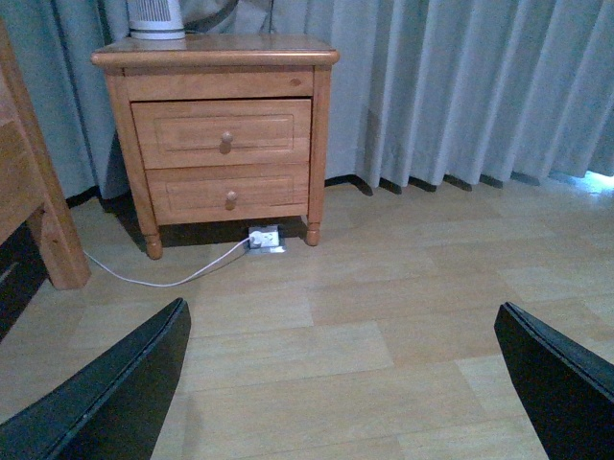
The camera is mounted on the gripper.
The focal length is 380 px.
[request] Okay, the wooden nightstand near column 221, row 133 versus the spot at pixel column 532, row 379: which one's closer to the camera?
[reply] the spot at pixel column 532, row 379
